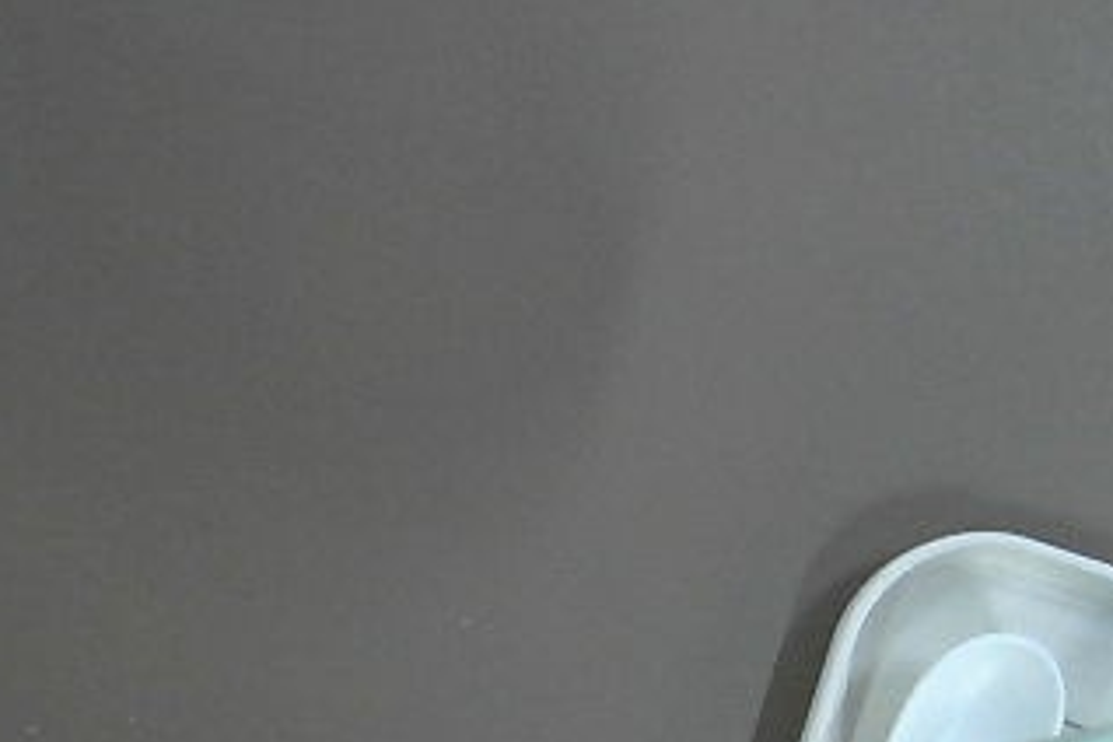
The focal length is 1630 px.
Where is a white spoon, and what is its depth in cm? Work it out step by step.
Pixel: (992, 698)
Edges: (885, 739), (1057, 669)
Apparent size = sqrt((1057 - 885)^2 + (739 - 669)^2) = 186 px
True size: about 4.0 cm
Depth = focal length * true size / apparent size = 1630 * 4.0 / 186 = 35.1 cm
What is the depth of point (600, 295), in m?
0.360
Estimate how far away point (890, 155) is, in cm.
36.6
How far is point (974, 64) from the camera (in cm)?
36.7
